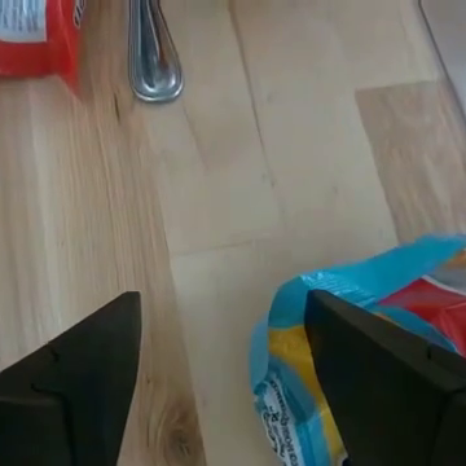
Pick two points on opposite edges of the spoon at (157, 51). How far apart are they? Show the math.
Physical span: about 2.0 cm
Edge pixels: (128, 51), (176, 51)
Span in the image = 176 - 128 = 48 px
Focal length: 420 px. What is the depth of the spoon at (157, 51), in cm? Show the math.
Depth = focal length * physical span / span in the image = 420 * 2.0 / 48 = 17.5 cm
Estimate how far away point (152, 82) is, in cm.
16.8
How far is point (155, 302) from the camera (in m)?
0.15
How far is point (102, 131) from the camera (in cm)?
16.4
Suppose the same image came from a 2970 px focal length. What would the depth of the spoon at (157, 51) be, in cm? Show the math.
Depth = focal length * physical span / span in the image = 2970 * 2.0 / 48 = 123.8 cm
